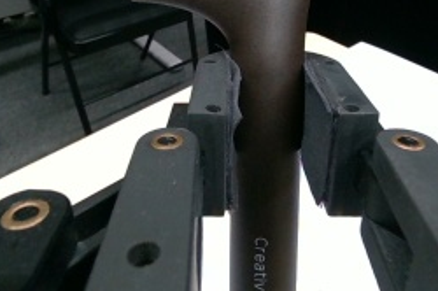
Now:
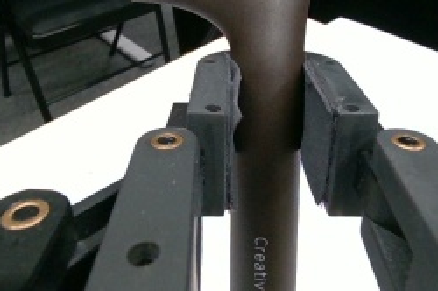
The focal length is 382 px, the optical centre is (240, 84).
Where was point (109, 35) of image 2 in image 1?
[142, 40]
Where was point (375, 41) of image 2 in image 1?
[393, 66]
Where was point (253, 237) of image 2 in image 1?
moved
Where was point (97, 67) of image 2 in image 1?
[129, 70]
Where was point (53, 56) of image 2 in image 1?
[89, 58]
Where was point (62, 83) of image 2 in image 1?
[96, 84]
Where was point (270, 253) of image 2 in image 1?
moved
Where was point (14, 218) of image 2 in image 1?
on the gripper
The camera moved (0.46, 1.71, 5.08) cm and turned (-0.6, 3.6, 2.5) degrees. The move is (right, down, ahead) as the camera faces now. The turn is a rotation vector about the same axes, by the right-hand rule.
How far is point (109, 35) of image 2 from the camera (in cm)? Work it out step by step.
Same point in image 1: (142, 40)
Lens distortion: small
Without the rotation = (142, 40) rotated by (0.6, -3.6, -2.5) degrees = (114, 40)
Shift in x = 114 - 109 = 5 px, too small to triangulate
Estimated depth: about 169.4 cm
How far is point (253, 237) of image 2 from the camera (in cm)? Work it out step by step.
Same point in image 1: it moved, so can't triangulate
Estimated depth: about 10.6 cm
